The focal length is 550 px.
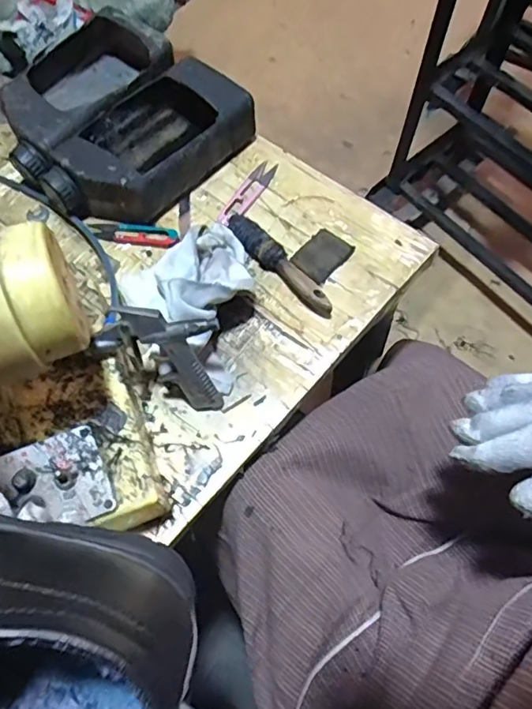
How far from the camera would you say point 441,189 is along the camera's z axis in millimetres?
1192

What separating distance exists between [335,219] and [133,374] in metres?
0.26

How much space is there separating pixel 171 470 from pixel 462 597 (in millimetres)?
251

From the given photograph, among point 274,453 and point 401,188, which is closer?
point 274,453

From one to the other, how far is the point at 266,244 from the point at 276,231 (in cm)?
3.7

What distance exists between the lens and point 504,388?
0.38 metres

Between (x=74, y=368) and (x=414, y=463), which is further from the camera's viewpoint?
(x=414, y=463)

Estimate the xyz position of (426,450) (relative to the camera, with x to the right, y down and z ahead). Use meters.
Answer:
(0.153, 0.091, 0.522)

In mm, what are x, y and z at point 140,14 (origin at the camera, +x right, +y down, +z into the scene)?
(-229, -621, 1005)

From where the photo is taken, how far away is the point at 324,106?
1396 millimetres

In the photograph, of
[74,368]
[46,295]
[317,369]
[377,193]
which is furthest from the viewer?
[377,193]

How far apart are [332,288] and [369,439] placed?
15.3 centimetres

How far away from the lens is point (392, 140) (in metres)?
1.26

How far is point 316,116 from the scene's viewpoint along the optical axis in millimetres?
1406

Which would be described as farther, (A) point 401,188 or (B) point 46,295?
(A) point 401,188

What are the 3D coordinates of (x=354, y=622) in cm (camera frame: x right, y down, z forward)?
(6.9, 20.9, 42.8)

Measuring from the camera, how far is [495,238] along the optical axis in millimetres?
1169

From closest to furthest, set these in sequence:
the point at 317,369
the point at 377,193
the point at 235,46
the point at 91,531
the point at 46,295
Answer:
the point at 91,531, the point at 46,295, the point at 317,369, the point at 377,193, the point at 235,46

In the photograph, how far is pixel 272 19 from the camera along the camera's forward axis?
1.35 m

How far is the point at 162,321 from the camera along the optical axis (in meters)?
0.43

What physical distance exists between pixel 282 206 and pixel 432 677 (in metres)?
0.45

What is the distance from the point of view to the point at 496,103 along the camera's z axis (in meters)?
1.40

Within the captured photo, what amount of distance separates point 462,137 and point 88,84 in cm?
78.7
